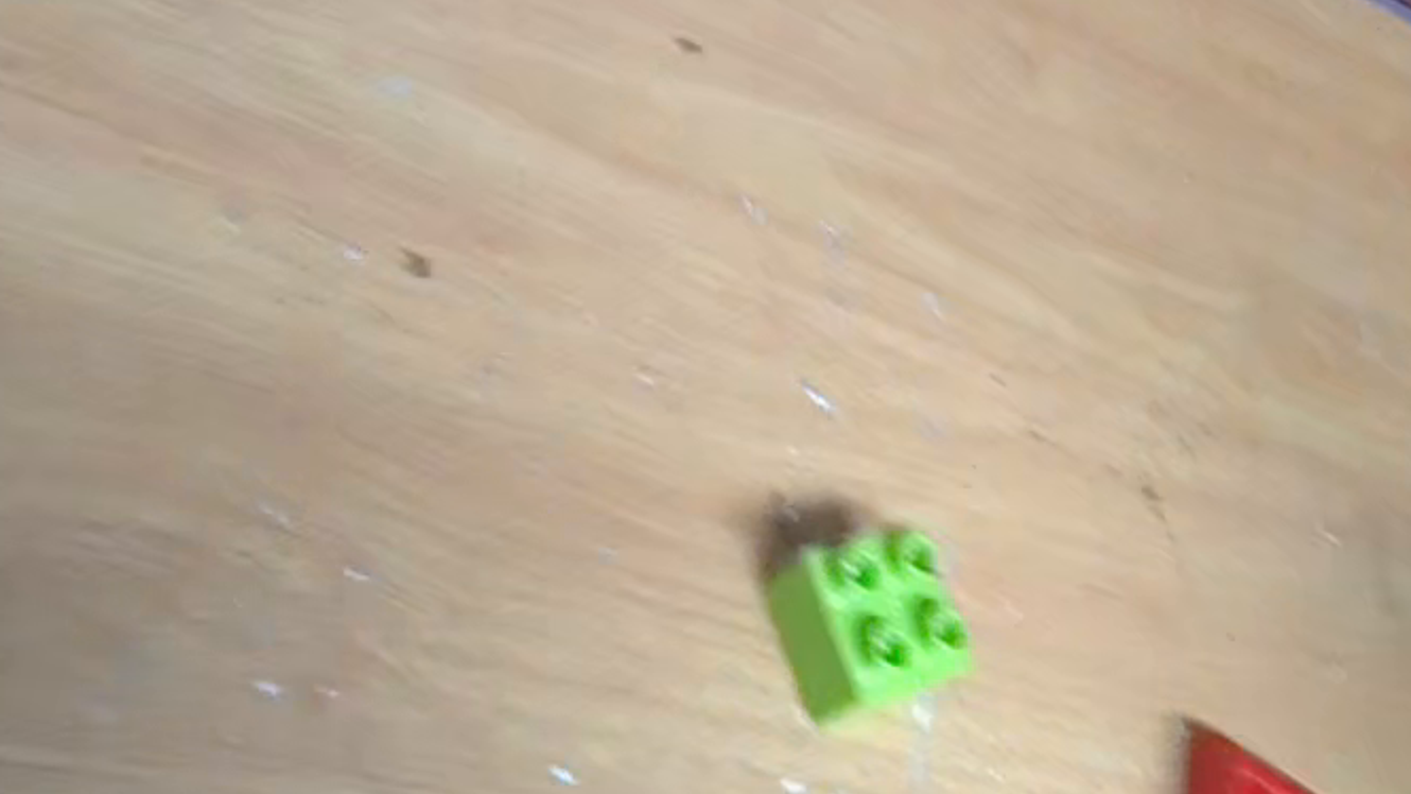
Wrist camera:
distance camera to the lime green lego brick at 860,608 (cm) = 30
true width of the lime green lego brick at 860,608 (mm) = 36
